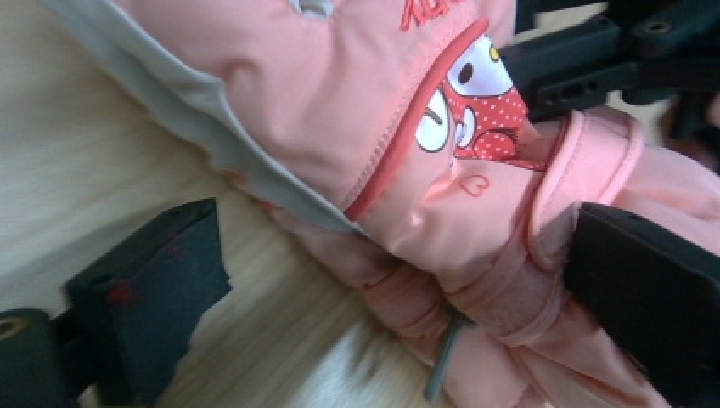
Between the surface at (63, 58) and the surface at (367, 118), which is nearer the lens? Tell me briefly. The surface at (367, 118) is nearer.
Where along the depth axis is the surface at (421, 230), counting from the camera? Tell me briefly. It's roughly 0.089 m from the lens.
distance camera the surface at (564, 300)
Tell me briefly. Somewhere near 0.087 m.
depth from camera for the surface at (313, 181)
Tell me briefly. The camera is 0.084 m from the surface at (313, 181).
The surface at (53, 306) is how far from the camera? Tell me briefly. That's 0.085 m.
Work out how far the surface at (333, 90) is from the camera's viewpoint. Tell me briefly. Estimated at 0.079 m.
